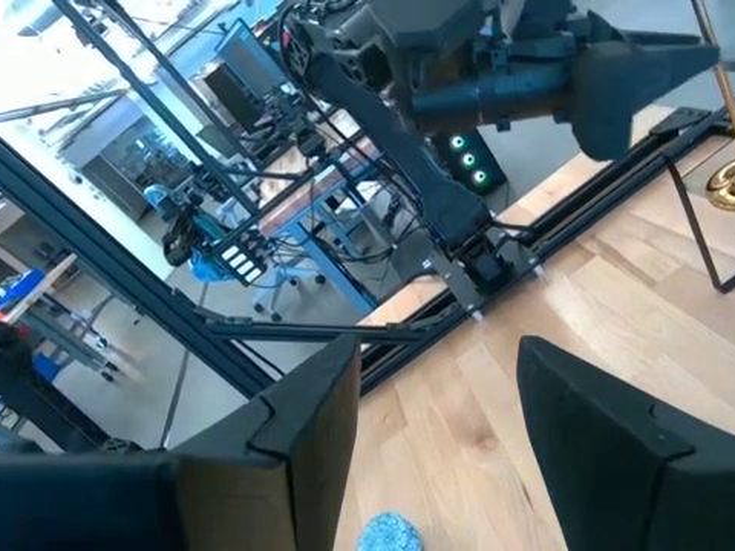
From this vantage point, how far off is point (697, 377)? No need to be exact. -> About 44 cm.
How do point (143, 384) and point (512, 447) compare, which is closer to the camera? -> Point (512, 447).
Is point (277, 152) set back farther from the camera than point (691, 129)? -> Yes.
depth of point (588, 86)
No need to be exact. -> About 27 cm.
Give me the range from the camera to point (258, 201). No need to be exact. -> About 224 cm.
